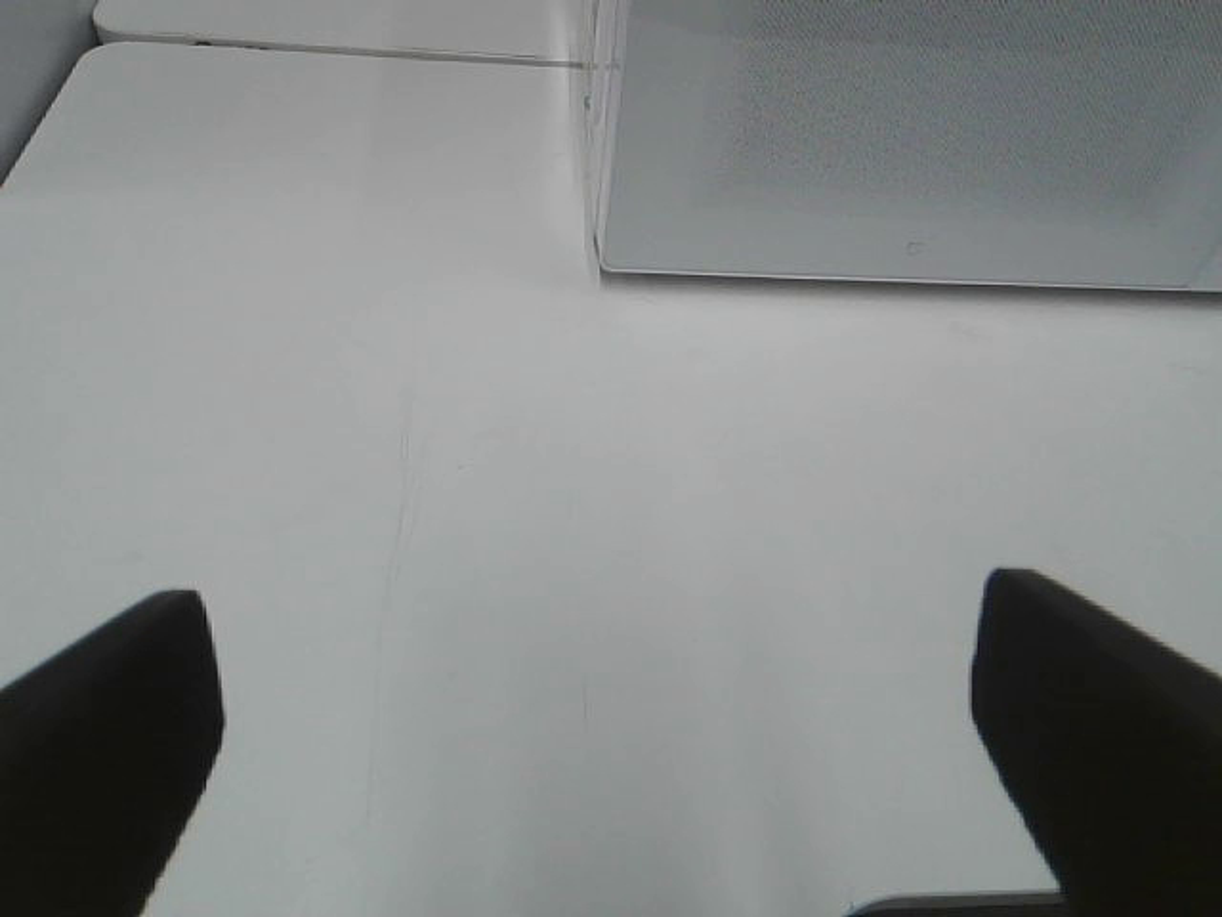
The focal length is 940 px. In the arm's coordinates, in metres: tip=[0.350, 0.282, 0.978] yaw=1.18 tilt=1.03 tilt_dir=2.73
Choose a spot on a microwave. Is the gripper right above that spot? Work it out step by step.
Microwave: pixel (915, 136)
Spot straight below the gripper: below the image
Offset right in the image ≈ 0.167 m
Offset up in the image ≈ 0.356 m
Image right, in the arm's axes = (cos(yaw), sin(yaw)) = (cos(1.18), sin(1.18)) = (0.381, 0.925)
Image up, in the arm's axes = (-sin(yaw), cos(yaw)) = (-0.925, 0.381)
Move = offset right * image right + offset up * image up = 0.167 * (0.381, 0.925) + 0.356 * (-0.925, 0.381) = (-0.266, 0.290) m
New position = tip + move = (0.350, 0.282) + (-0.266, 0.290) = (0.084, 0.572) m
Distance to move = sqrt((-0.266)^2 + 0.290^2) = 0.394 m
Lined up (within 0.02 m)? 0.394 >= 0.02, so no
